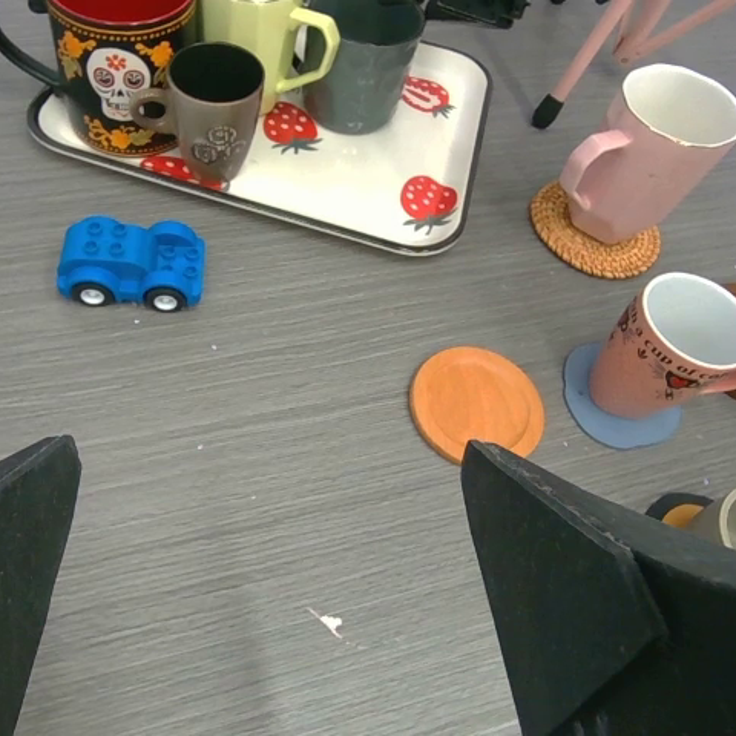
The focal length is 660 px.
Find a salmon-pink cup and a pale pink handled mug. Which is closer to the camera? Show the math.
Salmon-pink cup: at (703, 353), depth: about 40.1 cm
Pale pink handled mug: at (640, 164), depth: about 44.4 cm
Depths: 40.1 < 44.4
Closer to the camera: salmon-pink cup
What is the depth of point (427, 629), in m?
0.365
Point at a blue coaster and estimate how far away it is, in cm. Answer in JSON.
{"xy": [621, 433], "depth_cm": 44.0}
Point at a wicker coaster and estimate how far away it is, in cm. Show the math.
Pixel: (607, 261)
Edges: (531, 209), (653, 264)
Size in the image = sqrt((653 - 531)^2 + (264 - 209)^2) = 134 px
Actual size: about 10.4 cm
Distance from the camera = focal length * actual size / size in the image = 660 * 10.4 / 134 = 51.2 cm
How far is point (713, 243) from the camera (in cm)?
54.8
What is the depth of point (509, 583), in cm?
11.8
